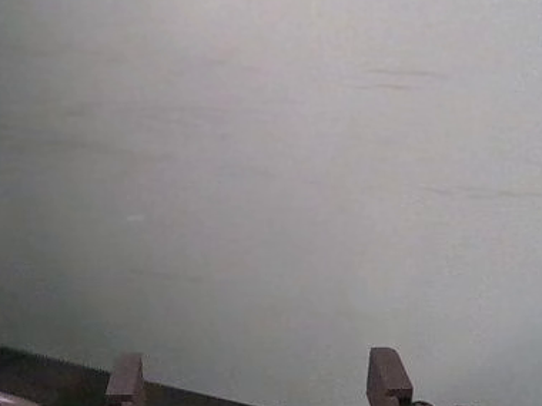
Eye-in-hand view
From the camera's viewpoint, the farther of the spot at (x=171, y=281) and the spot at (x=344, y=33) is the spot at (x=171, y=281).
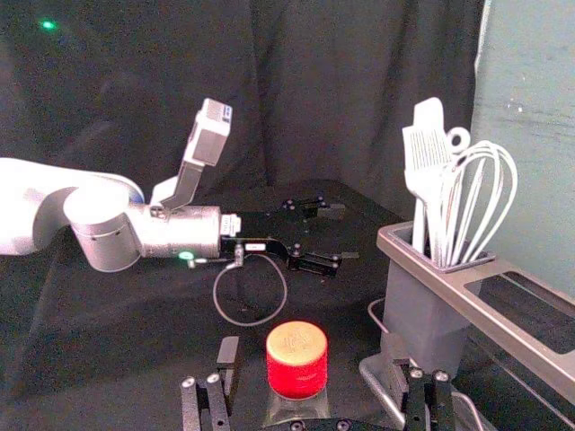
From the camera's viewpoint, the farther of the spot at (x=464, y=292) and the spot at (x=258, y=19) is the spot at (x=258, y=19).
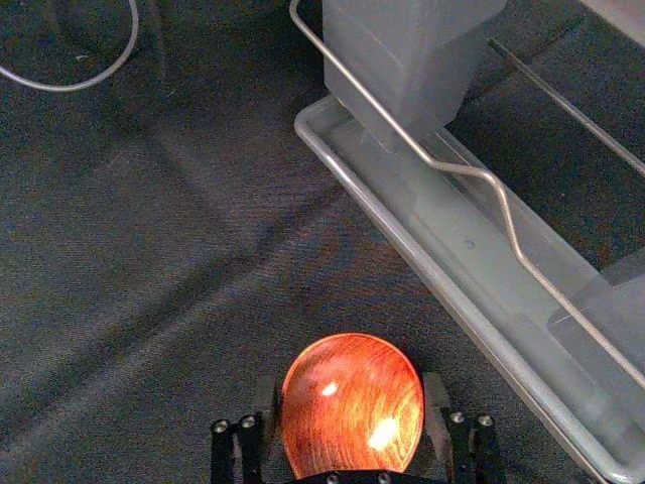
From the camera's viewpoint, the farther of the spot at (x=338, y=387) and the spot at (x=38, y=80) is the spot at (x=38, y=80).
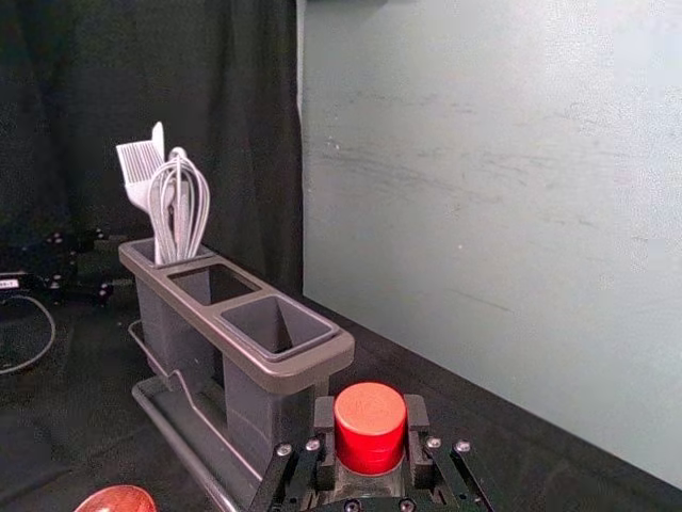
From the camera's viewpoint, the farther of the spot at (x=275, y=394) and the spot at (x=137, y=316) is the spot at (x=137, y=316).
